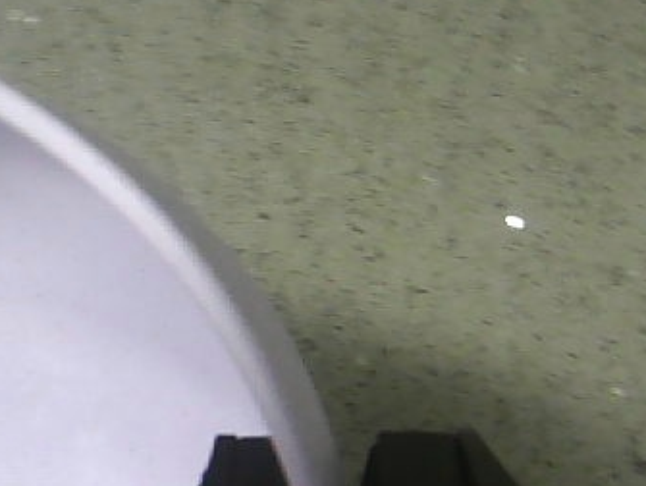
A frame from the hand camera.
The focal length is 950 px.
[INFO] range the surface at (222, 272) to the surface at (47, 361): 0.066 meters
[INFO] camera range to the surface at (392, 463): 0.103 meters
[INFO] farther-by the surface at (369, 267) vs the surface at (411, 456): 0.256 meters
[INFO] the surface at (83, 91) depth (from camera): 0.397 meters
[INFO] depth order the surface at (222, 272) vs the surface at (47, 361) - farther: The surface at (47, 361)
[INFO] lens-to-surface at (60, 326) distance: 0.144 meters
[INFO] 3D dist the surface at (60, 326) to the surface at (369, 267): 0.224 meters
